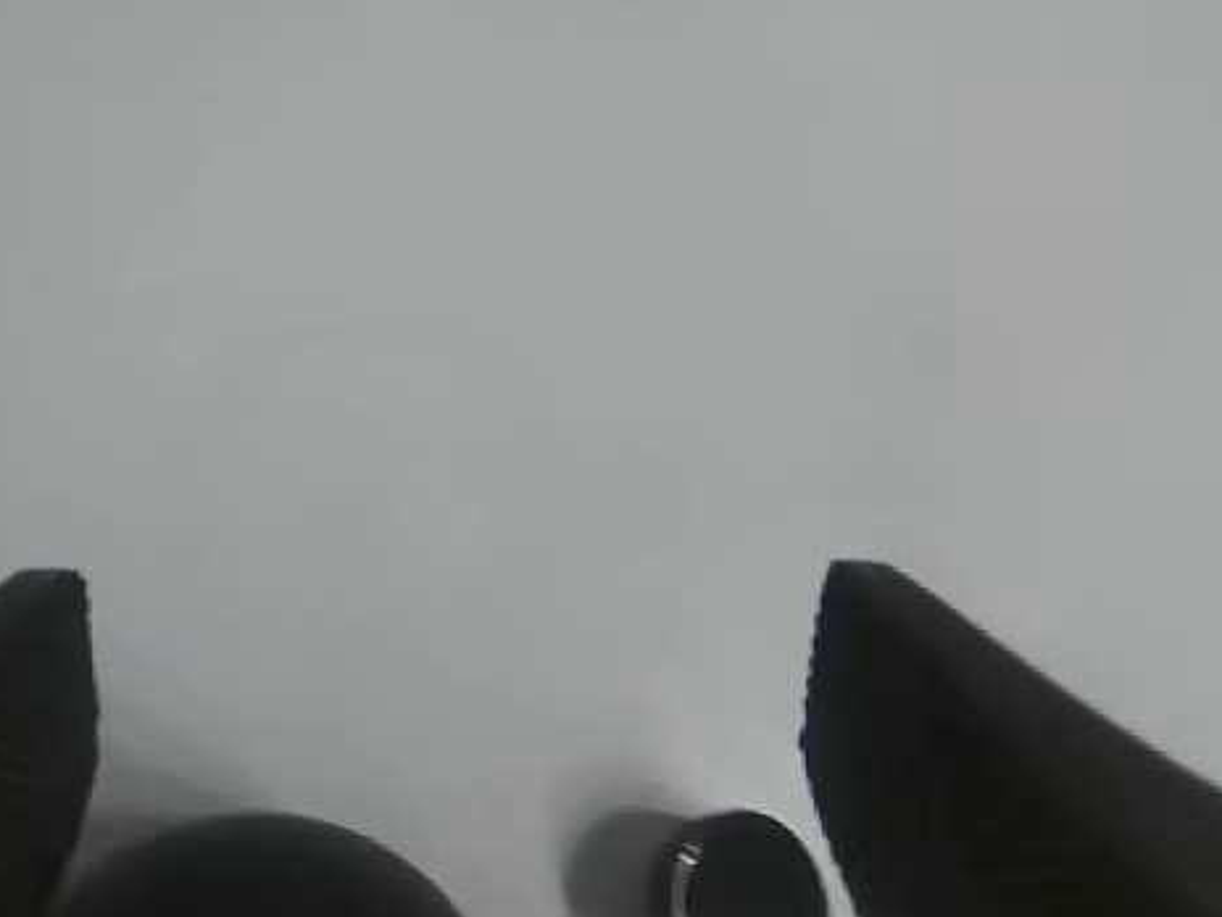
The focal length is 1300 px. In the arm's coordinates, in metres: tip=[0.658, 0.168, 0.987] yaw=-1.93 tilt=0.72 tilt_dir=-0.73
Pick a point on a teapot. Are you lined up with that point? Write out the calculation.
Teapot: pixel (269, 915)
Spot straight below the gripper: (127, 698)
Gap right in the image ~ 0.026 m
Gap up in the image ~ -0.046 m
Image right, in the arm's axes = (cos(yaw), sin(yaw)) = (cos(-1.93), sin(-1.93)) = (-0.352, -0.936)
Image up, in the arm's axes = (-sin(yaw), cos(yaw)) = (0.936, -0.352)
Move = gap right * image right + gap up * image up = 0.026 * (-0.352, -0.936) + (-0.046) * (0.936, -0.352) = (-0.052, -0.008) m
Target = tip + move = (0.658, 0.168) + (-0.052, -0.008) = (0.606, 0.160) m
Distance to move = sqrt((-0.052)**2 + (-0.008)**2) = 0.053 m
Lined up (within 0.02 m)? 0.053 >= 0.02, so no
